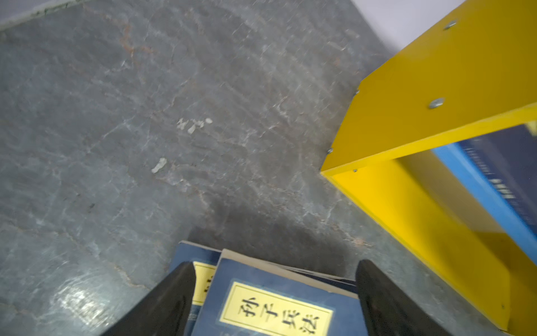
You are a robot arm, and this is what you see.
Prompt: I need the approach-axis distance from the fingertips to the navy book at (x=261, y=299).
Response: roughly 3cm

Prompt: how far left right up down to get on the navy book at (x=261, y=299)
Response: left by 1cm, down by 7cm

